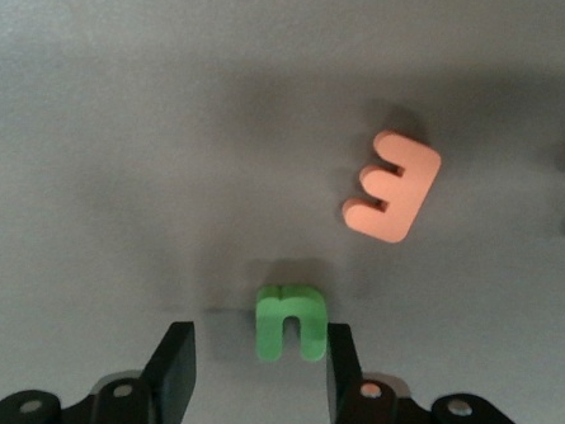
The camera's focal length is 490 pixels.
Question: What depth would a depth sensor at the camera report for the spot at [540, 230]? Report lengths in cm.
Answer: 16.0

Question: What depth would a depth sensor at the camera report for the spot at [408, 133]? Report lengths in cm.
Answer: 14.8

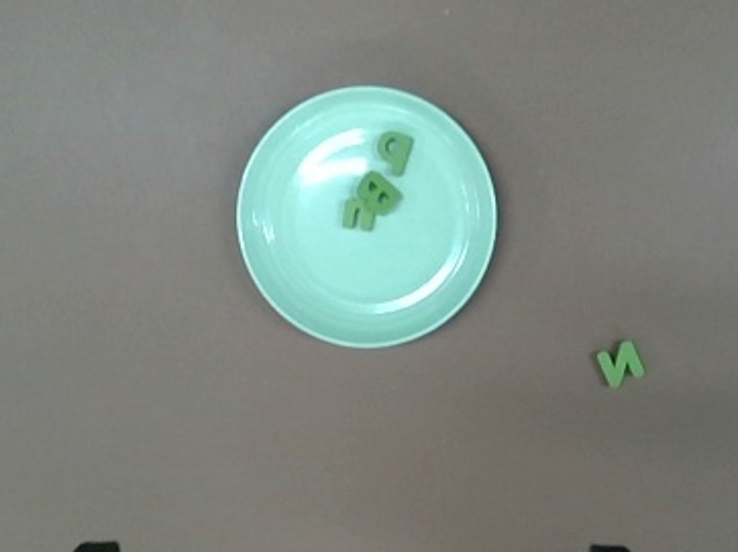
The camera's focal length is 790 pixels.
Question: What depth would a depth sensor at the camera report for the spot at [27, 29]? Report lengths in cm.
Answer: 64.0

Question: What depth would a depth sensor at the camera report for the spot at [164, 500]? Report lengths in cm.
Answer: 67.5

